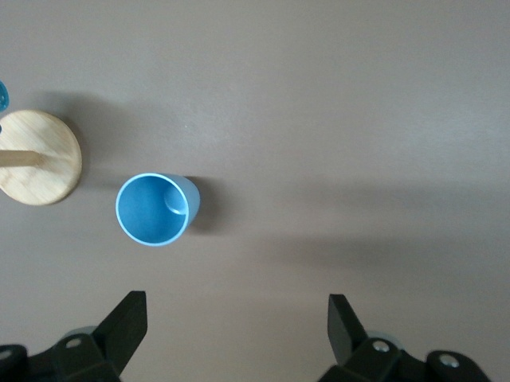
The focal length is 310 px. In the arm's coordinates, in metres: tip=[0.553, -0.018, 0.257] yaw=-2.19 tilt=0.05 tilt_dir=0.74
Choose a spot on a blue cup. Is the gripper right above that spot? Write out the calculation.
Blue cup: at (156, 206)
Spot straight below the gripper: (260, 224)
Offset right in the picture ≈ -0.135 m
Offset up in the picture ≈ 0.030 m
Picture right, in the arm's axes = (cos(yaw), sin(yaw)) = (cos(-2.19), sin(-2.19)) = (-0.580, -0.814)
Picture up, in the arm's axes = (-sin(yaw), cos(yaw)) = (0.814, -0.580)
Move = offset right * picture right + offset up * picture up = -0.135 * (-0.580, -0.814) + 0.030 * (0.814, -0.580) = (0.103, 0.092) m
Goal = tip + move = (0.553, -0.018) + (0.103, 0.092) = (0.656, 0.074) m
Distance to move = sqrt(0.103^2 + 0.092^2) = 0.138 m
Lined up (within 0.02 m)? 0.138 >= 0.02, so no
